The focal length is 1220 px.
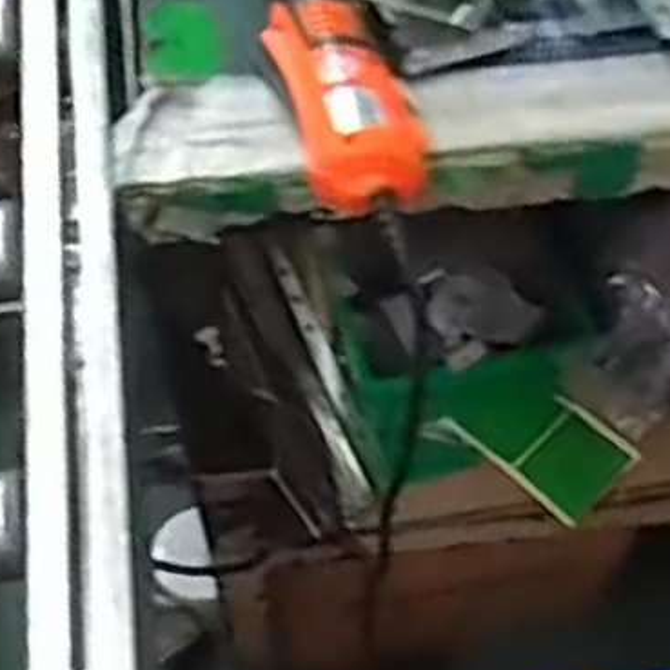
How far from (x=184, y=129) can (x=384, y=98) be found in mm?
97

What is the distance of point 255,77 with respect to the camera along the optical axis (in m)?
0.585

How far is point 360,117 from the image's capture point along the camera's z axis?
1.744 feet

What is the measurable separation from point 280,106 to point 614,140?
0.156 meters

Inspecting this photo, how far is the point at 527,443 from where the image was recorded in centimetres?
94.5

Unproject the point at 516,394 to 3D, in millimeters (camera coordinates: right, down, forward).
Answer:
(140, 47, 945)

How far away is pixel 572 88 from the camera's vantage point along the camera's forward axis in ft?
1.935

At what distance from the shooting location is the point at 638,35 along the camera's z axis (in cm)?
60.0

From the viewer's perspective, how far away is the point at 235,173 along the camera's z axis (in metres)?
0.562

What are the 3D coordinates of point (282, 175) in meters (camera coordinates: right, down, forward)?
(-0.024, -0.071, 0.557)

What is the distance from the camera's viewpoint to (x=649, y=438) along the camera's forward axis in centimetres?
92.1

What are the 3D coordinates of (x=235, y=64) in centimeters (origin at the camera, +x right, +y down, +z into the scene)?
(-4.7, -12.6, 59.0)

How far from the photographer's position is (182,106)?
58.1 centimetres

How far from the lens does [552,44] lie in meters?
0.606

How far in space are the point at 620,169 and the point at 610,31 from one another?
6.6 cm
